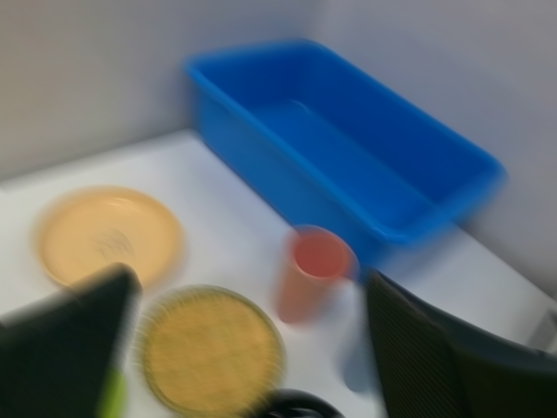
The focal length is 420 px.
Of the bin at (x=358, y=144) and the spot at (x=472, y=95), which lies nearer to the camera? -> spot at (x=472, y=95)
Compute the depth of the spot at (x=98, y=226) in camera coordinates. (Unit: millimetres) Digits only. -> 613
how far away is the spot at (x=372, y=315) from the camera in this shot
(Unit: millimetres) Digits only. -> 134
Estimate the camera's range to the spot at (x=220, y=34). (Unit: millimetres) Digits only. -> 780
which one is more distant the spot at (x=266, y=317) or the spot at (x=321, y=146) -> spot at (x=321, y=146)
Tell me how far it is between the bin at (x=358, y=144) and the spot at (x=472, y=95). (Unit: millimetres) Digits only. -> 251
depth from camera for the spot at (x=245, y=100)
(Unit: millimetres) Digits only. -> 894
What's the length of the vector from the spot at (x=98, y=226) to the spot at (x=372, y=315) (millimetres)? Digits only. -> 564
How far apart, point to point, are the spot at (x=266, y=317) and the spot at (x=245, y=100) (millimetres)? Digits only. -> 506
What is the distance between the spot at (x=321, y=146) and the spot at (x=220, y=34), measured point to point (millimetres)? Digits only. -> 311
